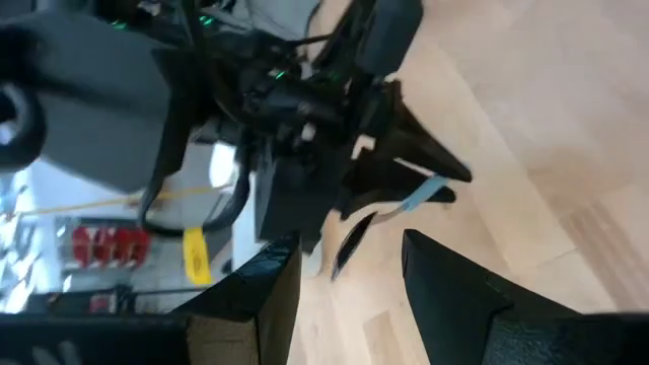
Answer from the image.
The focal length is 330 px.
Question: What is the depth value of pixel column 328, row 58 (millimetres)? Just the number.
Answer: 453

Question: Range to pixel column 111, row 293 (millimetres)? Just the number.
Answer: 2397

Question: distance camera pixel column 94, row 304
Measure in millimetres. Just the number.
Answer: 2299

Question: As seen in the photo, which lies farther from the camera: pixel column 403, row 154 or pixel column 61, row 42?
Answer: pixel column 403, row 154

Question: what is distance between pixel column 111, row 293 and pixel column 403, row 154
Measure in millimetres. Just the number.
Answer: 2861

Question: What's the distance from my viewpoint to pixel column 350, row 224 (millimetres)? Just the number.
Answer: 415

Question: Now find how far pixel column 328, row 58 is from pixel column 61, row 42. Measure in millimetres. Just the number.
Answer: 373

